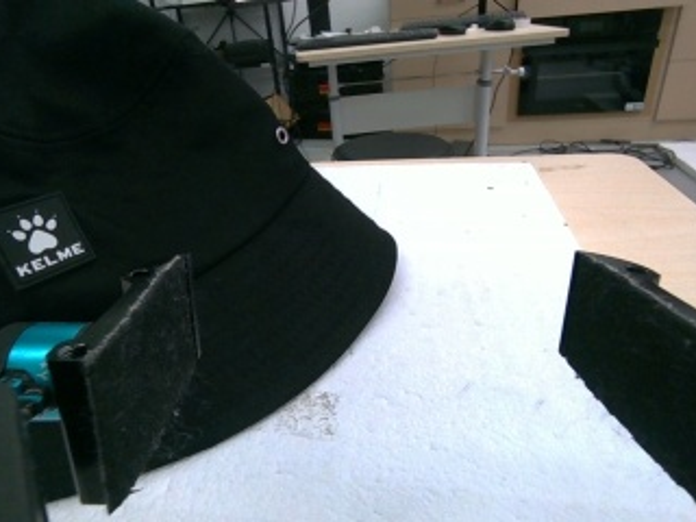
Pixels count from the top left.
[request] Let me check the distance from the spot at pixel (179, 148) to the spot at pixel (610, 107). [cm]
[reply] Roughly 281.6 cm.
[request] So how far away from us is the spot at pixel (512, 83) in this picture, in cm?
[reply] Roughly 251.7 cm.
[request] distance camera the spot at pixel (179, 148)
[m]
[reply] Roughly 0.221 m.
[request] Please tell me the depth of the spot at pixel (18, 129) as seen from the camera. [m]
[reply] Roughly 0.177 m.
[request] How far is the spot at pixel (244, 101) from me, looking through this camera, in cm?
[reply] Roughly 22.3 cm.
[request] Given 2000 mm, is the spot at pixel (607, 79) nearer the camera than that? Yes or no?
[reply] No.
